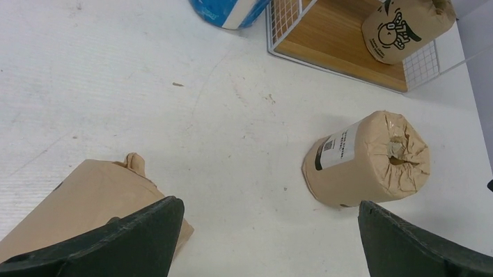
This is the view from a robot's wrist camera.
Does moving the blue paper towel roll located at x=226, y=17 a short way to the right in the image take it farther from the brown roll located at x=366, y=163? No.
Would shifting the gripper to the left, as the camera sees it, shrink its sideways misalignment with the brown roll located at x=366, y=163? No.
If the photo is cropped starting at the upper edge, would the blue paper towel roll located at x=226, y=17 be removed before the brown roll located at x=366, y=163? Yes.
